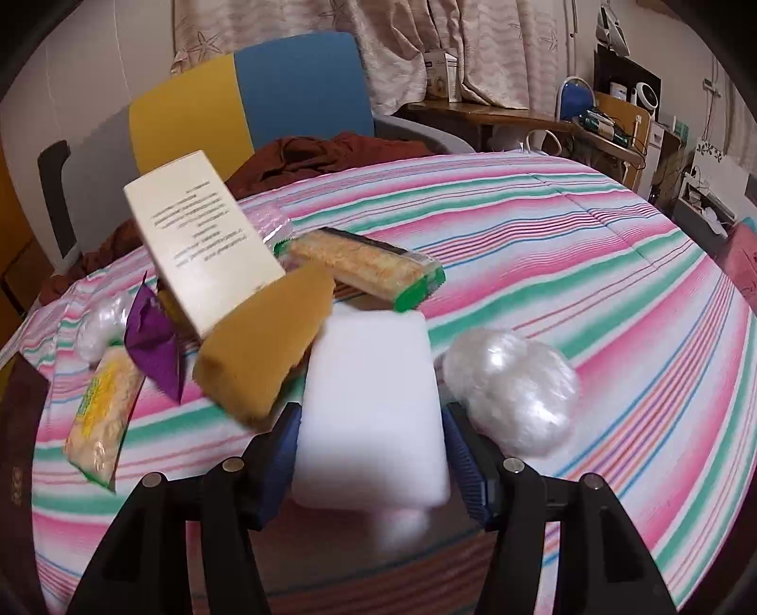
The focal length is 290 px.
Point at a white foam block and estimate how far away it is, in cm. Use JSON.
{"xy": [372, 436], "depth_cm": 10.0}
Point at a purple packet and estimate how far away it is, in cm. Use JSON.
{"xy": [151, 340], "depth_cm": 11.9}
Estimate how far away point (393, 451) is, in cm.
9.6
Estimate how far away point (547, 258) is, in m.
0.194
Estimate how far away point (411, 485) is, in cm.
8.7
